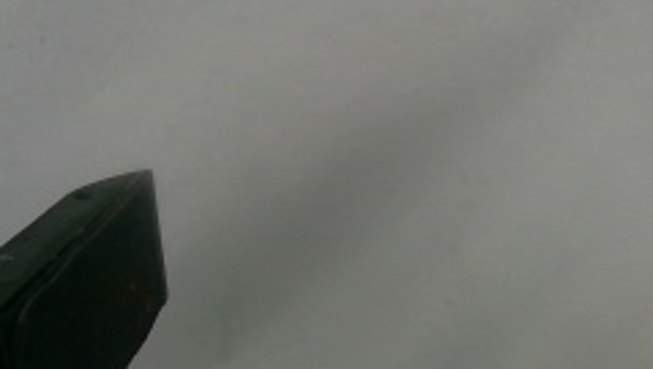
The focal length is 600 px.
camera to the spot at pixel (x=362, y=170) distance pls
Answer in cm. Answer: 17.3 cm
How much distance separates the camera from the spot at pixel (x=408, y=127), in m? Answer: 0.171 m
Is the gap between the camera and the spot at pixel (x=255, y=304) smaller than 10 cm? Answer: no
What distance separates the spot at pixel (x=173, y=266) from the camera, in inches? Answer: 6.8 in
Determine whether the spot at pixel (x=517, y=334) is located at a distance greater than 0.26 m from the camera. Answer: no
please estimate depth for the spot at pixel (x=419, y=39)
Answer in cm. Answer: 16.5 cm
